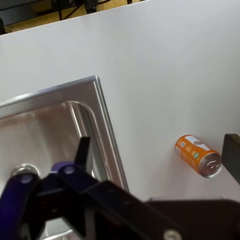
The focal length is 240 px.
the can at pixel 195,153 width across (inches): 2
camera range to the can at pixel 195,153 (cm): 49
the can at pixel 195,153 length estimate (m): 0.11
